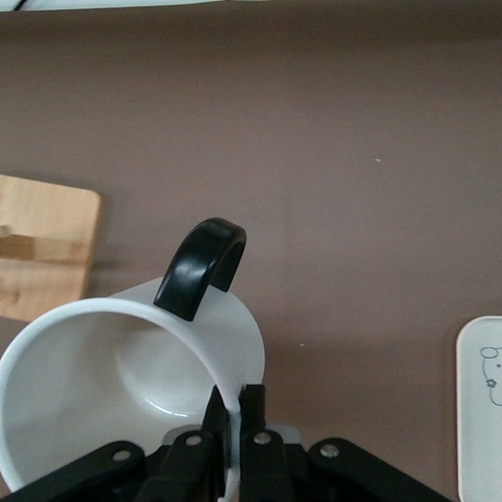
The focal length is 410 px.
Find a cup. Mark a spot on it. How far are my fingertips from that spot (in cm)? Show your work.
Where the fingertips would meet: at (239, 408), depth: about 16.4 cm
Cup: at (128, 365), depth: about 19.3 cm
Forward = object depth - fingertip depth = 19.3 - 16.4 = 2.9 cm
Right of the fingertips: about -5.5 cm
Down from the fingertips: about -1.0 cm
Distance = sqrt(forward^2 + right^2 + down^2) = sqrt(2.9^2 + (-5.5)^2 + (-1.0)^2) = 6.3 cm
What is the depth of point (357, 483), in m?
0.10
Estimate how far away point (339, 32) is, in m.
0.47
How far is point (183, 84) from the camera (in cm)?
47.3
